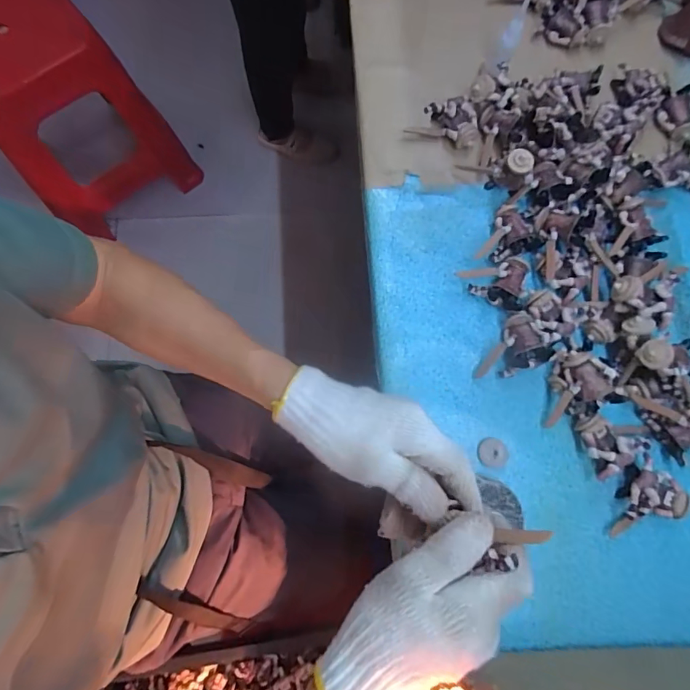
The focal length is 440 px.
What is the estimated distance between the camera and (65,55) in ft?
2.864

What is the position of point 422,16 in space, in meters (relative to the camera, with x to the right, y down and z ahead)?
(0.101, -0.431, 0.573)

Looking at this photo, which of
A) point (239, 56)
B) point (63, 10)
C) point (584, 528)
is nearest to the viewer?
point (584, 528)

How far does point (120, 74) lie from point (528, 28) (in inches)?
32.17

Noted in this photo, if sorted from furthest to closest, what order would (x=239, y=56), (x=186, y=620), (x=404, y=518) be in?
1. (x=239, y=56)
2. (x=186, y=620)
3. (x=404, y=518)

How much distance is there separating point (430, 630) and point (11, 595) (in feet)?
0.775

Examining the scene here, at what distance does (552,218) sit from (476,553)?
0.356 meters

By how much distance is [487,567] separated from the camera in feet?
0.945

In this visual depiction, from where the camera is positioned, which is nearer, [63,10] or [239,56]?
[63,10]

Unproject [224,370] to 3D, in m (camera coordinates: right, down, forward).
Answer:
(-0.099, 0.021, 0.366)

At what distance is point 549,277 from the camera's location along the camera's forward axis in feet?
1.559

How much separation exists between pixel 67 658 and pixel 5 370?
221mm

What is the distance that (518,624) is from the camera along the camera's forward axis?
0.420m

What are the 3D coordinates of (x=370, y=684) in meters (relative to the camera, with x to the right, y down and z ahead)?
(0.015, 0.204, 0.272)

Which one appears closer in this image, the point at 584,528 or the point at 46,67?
the point at 584,528

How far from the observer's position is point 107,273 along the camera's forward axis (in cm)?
36.2

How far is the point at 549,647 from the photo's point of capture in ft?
1.347

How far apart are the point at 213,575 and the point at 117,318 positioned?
1.068ft

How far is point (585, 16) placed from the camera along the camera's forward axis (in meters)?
0.548

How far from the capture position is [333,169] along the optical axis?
1284 millimetres

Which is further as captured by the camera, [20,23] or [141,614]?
[20,23]

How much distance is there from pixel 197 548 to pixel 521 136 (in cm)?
59.0

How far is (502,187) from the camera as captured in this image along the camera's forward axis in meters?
0.508
